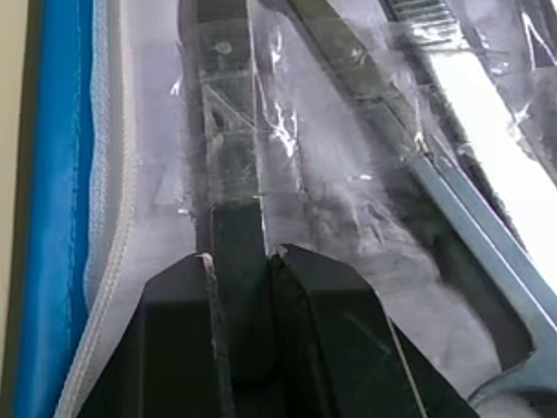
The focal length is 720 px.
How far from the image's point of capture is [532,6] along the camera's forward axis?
142 mm

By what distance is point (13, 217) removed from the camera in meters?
0.116

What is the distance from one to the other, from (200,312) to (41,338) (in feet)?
0.114

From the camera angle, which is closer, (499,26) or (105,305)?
(105,305)

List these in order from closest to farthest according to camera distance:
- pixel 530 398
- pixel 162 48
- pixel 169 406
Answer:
1. pixel 169 406
2. pixel 530 398
3. pixel 162 48

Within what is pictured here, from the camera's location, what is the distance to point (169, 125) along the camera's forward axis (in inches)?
4.82

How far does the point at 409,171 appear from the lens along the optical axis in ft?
0.393

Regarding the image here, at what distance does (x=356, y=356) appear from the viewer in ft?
0.237

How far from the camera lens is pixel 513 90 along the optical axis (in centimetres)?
13.0

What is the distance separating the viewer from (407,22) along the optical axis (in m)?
0.138

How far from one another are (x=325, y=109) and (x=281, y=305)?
46 mm

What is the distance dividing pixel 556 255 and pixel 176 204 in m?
0.057

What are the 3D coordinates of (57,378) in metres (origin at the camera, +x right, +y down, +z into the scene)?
(-0.031, 0.024, 0.098)

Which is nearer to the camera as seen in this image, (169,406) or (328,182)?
(169,406)

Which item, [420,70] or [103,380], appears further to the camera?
[420,70]

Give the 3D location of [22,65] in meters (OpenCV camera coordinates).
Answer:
(-0.049, -0.028, 0.133)

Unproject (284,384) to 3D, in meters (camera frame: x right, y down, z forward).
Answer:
(0.001, 0.021, 0.089)

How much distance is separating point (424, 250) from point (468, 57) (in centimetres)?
4.1

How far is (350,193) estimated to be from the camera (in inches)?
4.62

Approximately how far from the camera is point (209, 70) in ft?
0.423

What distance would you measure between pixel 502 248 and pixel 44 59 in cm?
8.3

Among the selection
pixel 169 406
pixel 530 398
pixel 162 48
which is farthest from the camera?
pixel 162 48
